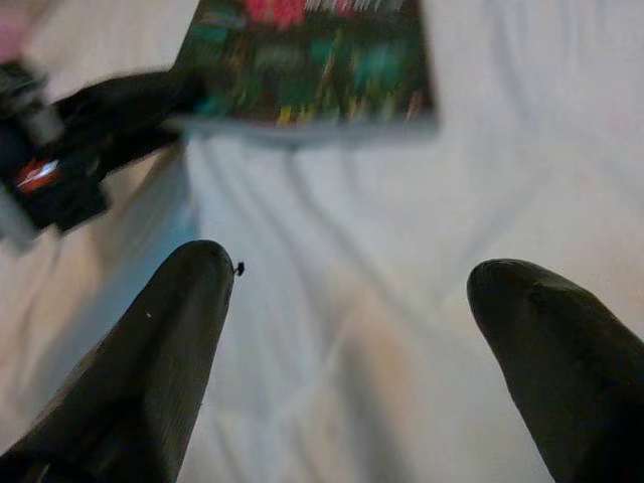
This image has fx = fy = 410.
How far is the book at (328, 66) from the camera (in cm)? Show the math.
Actual span ~ 13.2 cm
Endpoints: (180, 66), (428, 66)
Apparent span = 428 - 180 = 248 px
Distance = focal length * actual span / apparent span = 410 * 13.2 / 248 = 21.8 cm
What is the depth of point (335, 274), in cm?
17.8
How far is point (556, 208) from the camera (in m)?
0.15
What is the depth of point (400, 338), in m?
0.16
